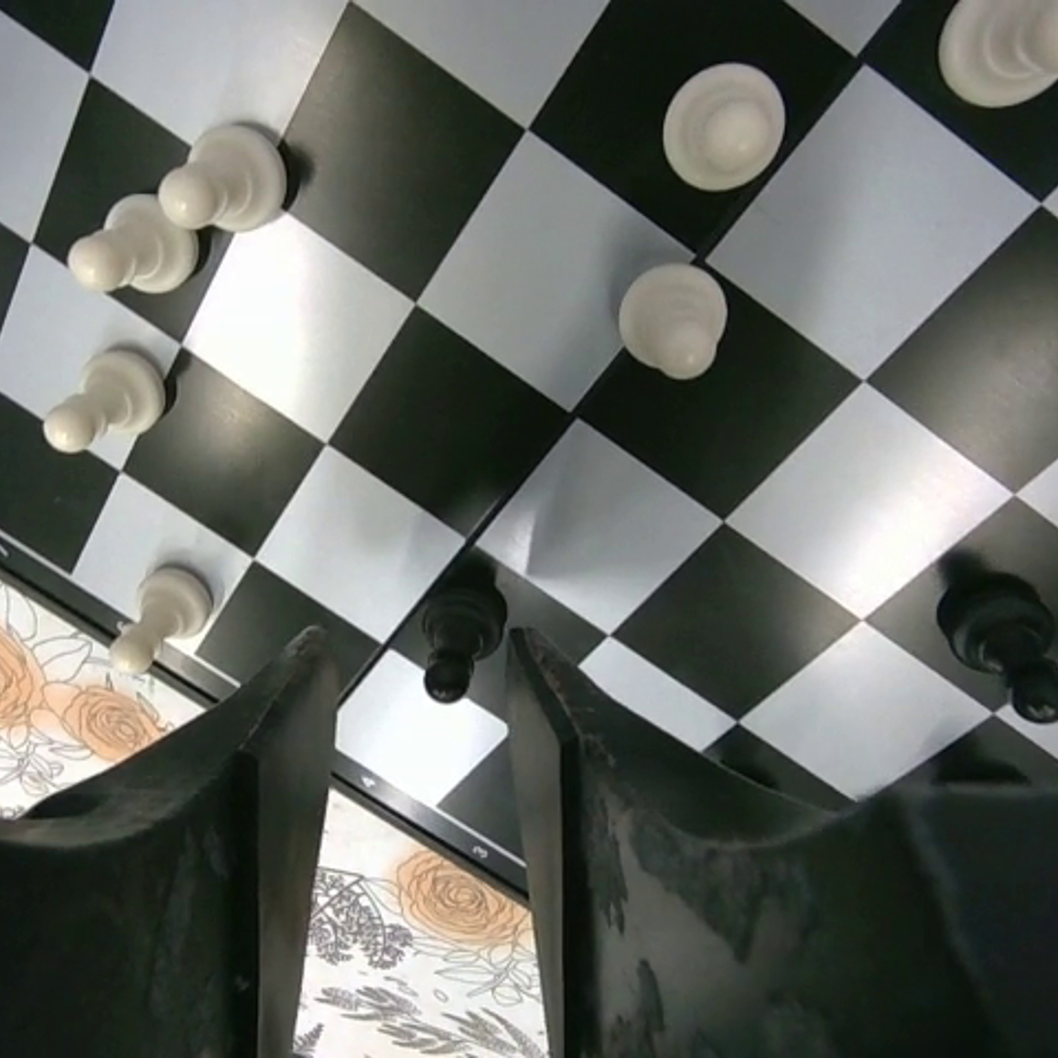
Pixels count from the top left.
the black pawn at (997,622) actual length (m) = 0.027
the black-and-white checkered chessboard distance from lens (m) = 0.151
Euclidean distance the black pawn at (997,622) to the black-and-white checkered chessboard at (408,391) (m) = 0.107
